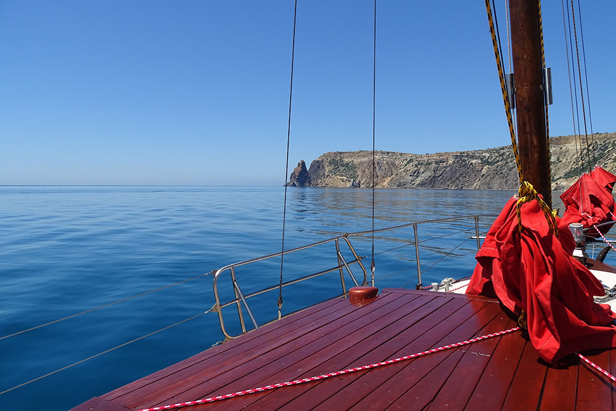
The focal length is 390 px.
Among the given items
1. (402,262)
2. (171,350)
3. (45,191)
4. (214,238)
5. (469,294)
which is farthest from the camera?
(45,191)

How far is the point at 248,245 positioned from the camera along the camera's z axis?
44.7ft

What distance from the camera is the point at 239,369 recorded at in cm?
235

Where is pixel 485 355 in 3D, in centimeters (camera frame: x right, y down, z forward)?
(112, 95, 247)

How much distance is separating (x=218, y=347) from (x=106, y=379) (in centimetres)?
280

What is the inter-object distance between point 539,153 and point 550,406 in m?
1.79

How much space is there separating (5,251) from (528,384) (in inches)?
560

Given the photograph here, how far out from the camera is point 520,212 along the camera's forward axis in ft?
8.81

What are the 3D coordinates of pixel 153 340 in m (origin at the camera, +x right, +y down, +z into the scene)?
(-2.26, 1.97, 5.73)

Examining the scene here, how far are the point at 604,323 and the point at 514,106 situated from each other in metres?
1.67

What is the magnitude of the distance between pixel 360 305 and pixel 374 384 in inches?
59.4

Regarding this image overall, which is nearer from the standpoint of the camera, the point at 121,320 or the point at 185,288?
the point at 121,320

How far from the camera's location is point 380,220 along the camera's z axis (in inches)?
912

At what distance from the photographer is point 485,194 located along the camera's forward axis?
235 feet

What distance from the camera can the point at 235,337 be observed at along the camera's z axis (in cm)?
326

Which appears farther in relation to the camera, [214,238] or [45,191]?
[45,191]

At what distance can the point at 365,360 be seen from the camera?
7.97ft

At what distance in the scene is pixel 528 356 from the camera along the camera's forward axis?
2461mm

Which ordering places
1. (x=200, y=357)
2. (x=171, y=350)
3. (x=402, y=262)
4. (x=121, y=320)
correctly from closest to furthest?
(x=200, y=357), (x=171, y=350), (x=121, y=320), (x=402, y=262)

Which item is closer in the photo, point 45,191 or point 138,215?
point 138,215

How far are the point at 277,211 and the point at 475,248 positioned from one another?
59.3ft

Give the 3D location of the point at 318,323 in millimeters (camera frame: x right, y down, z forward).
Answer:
(87, 950, 3150)

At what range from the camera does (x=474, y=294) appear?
3777 millimetres
